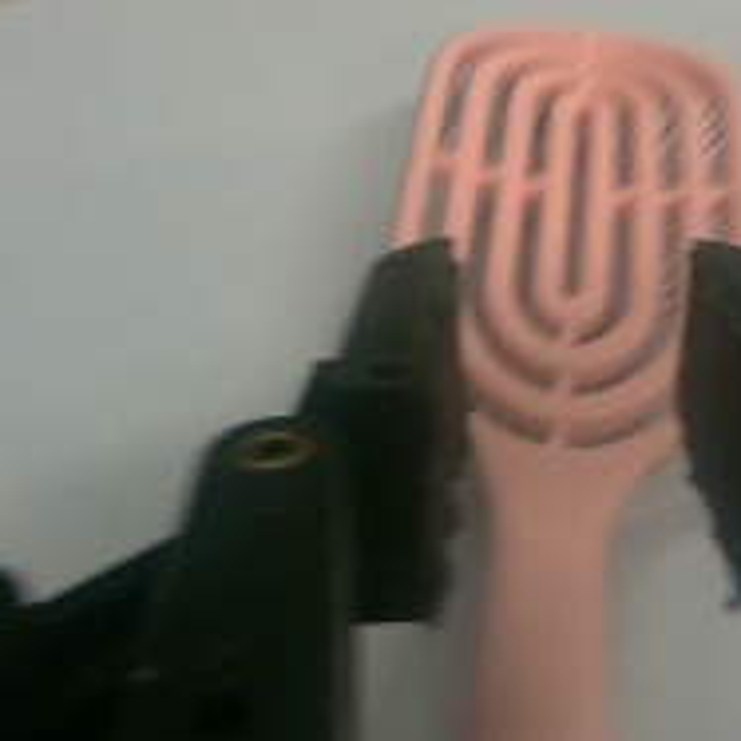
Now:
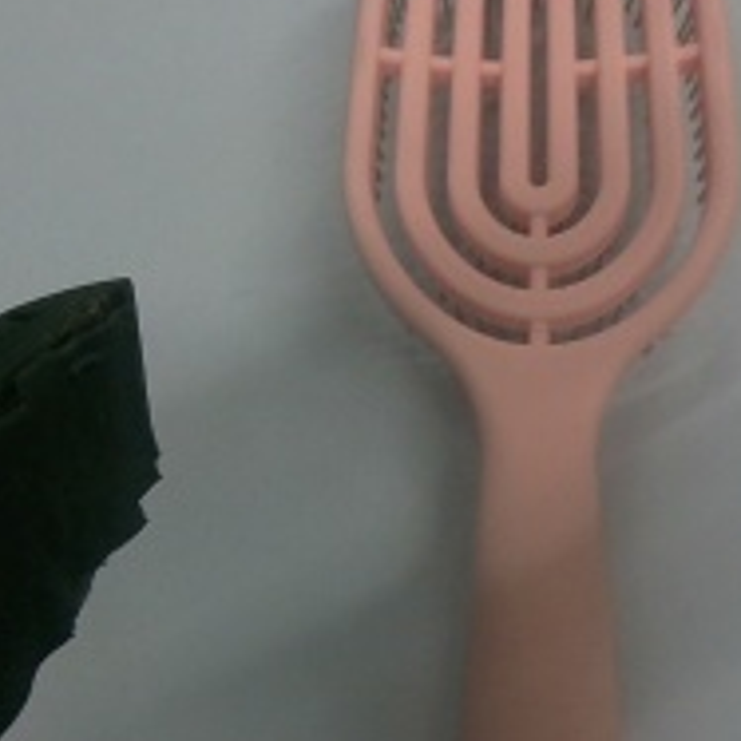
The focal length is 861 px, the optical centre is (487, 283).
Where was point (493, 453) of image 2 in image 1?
[503, 550]
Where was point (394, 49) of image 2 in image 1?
[446, 158]
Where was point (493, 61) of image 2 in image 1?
[536, 180]
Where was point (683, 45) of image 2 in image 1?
[712, 188]
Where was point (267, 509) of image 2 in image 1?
hidden
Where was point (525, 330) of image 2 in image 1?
[544, 432]
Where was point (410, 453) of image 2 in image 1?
hidden
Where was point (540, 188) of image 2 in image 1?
[571, 300]
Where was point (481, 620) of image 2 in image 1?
[478, 719]
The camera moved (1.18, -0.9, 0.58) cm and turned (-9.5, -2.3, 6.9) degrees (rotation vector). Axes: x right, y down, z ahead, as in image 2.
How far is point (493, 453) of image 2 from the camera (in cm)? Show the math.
In image 1: (503, 550)
Lens distortion: small
Corrected for the turn = (503, 550) rotated by (9.5, 2.3, -6.9) degrees = (559, 395)
Shift in x = 559 − 493 = 66 px
Pixels from centre = 559 − 487 = 72 px
Depth = (focal length × move right − pixels from centre × move ahead) ÷ shift = (861 × 1.18 − 72 × 0.58) ÷ 66 = (1015.98 − 41.76) ÷ 66 = 974.22 ÷ 66 = 14.8 cm
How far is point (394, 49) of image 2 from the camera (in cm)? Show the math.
In image 1: (446, 158)
Lens distortion: small
Corrected for the turn = (446, 158) rotated by (9.5, 2.3, -6.9) degrees = (456, 12)
Shift in x = 456 − 394 = 62 px
Pixels from centre = 456 − 487 = -31 px
Depth = (focal length × move right − pixels from centre × move ahead) ÷ shift = (861 × 1.18 − (-31) × 0.58) ÷ 62 = (1015.98 − (-17.98)) ÷ 62 = 1033.96 ÷ 62 = 16.7 cm
